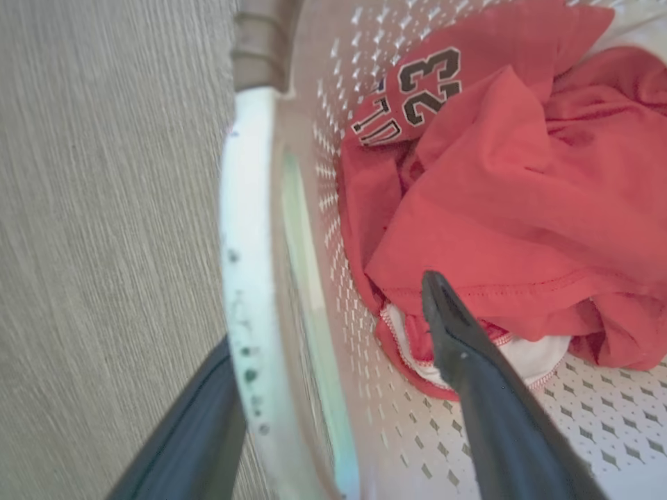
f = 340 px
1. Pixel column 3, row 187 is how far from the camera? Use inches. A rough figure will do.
roughly 9 inches
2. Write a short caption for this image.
Gripper at the rim of a laundry-filled basket
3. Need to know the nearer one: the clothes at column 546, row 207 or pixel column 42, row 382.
the clothes at column 546, row 207
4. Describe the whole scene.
A pale basket with a perforated inside sits on a grey, wood-grained surface. Crumpled red fabric with some white parts lies inside it, with the number 23 showing on one piece. Two dark gripper fingers reach in from the bottom, one on each side of the basket's rim.
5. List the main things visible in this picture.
Basket, red and white fabric, dark gripper fingers, grey surface
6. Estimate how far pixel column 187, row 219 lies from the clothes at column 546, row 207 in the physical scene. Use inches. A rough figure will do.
roughly 8 inches
